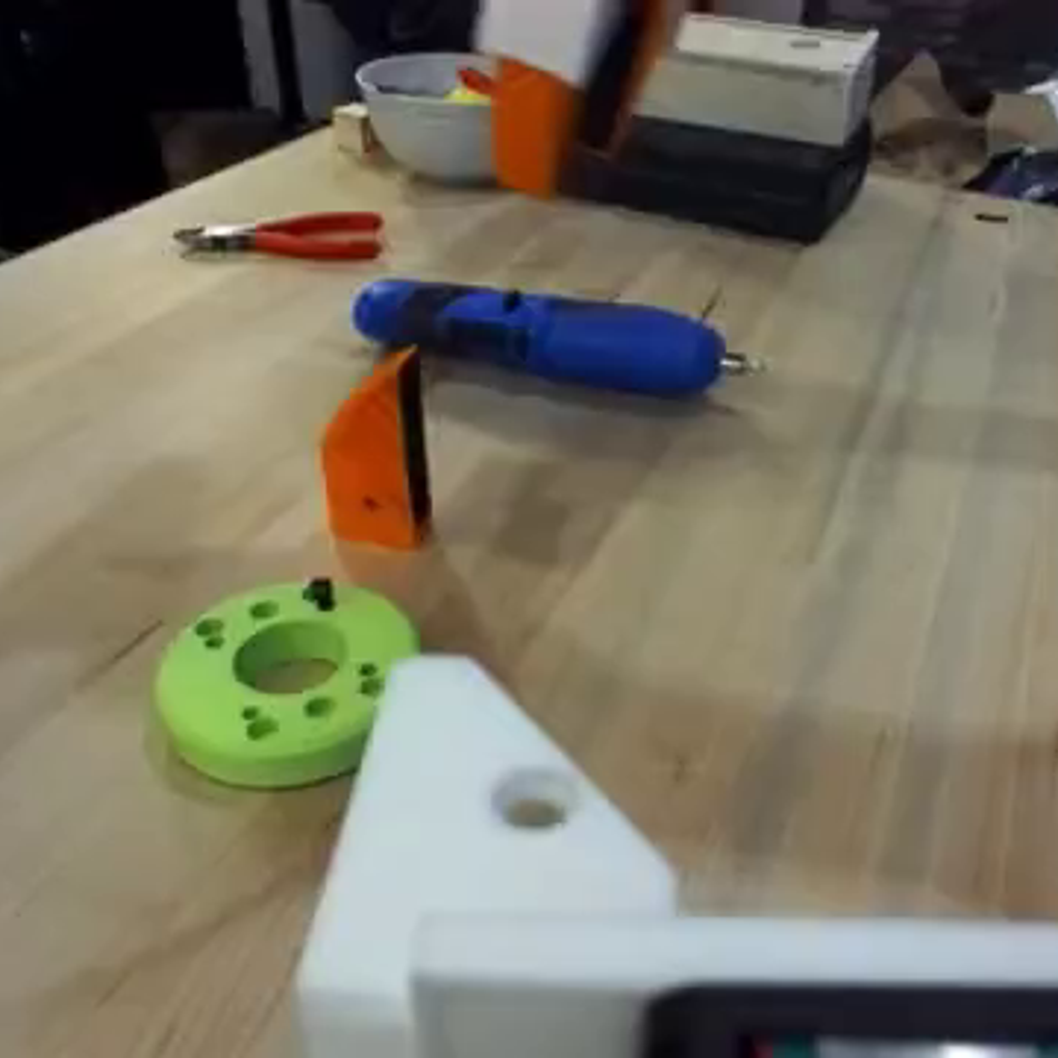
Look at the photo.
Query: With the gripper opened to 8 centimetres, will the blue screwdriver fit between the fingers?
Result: Yes.
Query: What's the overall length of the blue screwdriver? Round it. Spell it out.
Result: Twenty-two centimetres.
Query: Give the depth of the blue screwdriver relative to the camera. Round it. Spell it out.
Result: Fifty-six centimetres.
